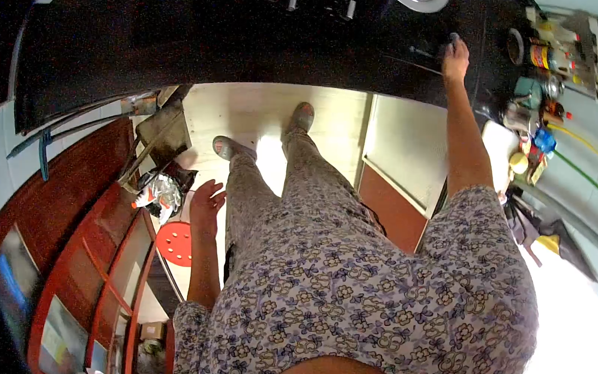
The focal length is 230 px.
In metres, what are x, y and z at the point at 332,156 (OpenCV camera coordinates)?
(0.216, -0.198, 1.470)

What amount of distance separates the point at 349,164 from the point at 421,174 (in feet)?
1.920

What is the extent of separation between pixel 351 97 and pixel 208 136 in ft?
2.853

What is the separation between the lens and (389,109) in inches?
41.42

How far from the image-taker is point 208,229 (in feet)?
1.387

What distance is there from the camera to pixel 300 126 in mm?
1153

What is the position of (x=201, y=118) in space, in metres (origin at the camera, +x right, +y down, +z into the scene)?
(-0.524, -0.356, 1.099)

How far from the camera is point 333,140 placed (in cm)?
140.7

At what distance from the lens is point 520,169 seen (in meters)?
0.562

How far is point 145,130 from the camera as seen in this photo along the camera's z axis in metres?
1.001

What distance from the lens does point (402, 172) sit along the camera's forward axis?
1.004 meters

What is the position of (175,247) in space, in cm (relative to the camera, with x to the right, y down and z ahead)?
(-67.3, 31.5, 107.8)

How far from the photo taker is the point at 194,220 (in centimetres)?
41.1

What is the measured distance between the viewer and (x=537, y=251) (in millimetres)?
537
